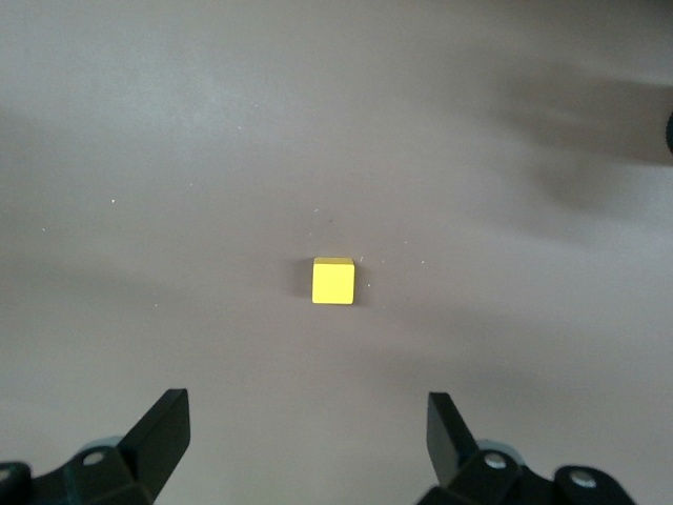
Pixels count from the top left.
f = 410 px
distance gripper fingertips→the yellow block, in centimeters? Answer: 33.1 cm
